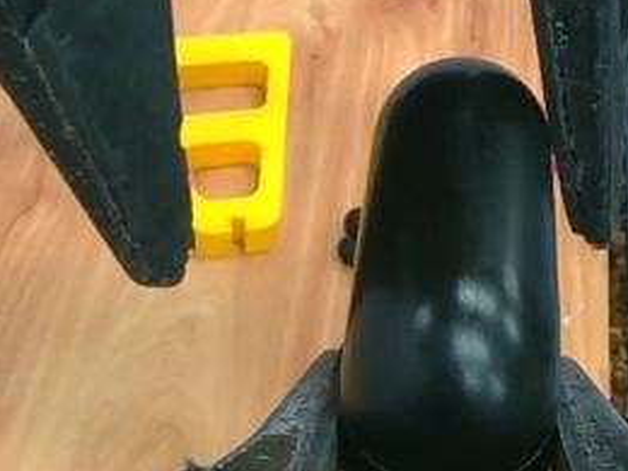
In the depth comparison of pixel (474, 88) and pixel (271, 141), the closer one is pixel (474, 88).
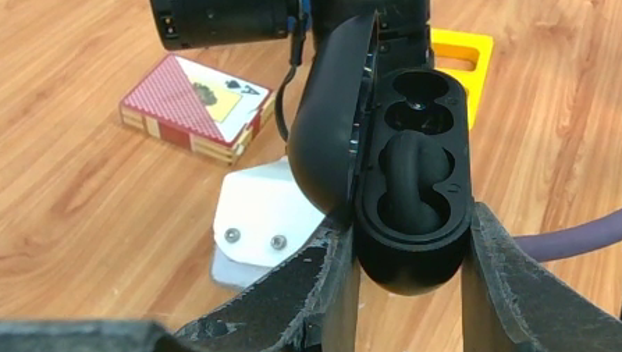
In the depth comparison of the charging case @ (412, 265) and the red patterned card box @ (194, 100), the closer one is the charging case.
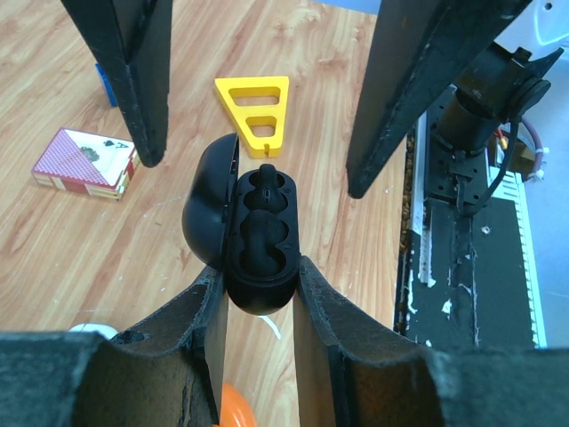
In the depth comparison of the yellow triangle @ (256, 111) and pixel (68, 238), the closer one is pixel (68, 238).
